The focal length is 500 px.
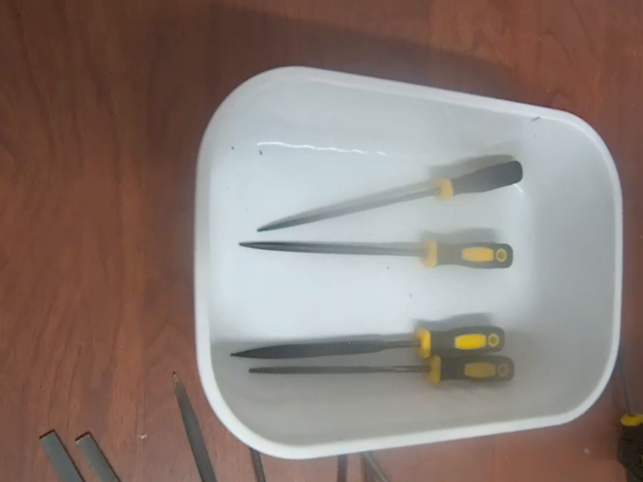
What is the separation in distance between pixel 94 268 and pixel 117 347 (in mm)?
40

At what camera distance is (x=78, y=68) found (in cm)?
25.8

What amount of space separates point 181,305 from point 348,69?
0.165 meters

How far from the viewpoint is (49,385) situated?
24.3 centimetres

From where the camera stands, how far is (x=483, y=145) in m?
0.301

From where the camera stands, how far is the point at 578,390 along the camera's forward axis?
29.0cm

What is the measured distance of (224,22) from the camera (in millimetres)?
285

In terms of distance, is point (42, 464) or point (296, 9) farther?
point (296, 9)

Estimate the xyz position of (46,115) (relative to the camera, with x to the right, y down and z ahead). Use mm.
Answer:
(-134, -56, 251)

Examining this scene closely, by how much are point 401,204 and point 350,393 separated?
0.114 meters

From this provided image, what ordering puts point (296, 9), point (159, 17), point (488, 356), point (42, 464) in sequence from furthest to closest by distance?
point (488, 356)
point (296, 9)
point (159, 17)
point (42, 464)

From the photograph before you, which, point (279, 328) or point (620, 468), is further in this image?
point (620, 468)

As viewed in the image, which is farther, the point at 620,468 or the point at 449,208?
the point at 620,468

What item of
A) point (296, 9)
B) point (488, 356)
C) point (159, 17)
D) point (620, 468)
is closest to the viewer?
point (159, 17)

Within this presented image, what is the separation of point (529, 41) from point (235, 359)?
0.951 ft

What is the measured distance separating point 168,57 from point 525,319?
0.268 meters

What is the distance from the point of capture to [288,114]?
25.8cm

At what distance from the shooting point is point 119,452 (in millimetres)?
253

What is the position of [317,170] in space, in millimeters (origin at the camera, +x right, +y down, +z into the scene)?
(-2, -37, 295)

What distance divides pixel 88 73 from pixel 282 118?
0.099m

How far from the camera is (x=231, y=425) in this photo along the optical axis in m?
0.209

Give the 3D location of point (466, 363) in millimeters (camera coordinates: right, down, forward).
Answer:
(94, 75, 313)

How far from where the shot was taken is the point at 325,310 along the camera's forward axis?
11.57 inches
